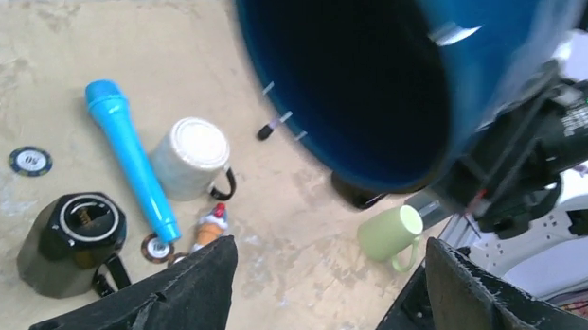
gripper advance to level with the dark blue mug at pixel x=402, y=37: 66 millimetres
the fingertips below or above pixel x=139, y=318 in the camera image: above
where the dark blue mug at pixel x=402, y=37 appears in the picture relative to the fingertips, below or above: above
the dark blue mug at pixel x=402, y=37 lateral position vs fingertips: 28 millimetres right
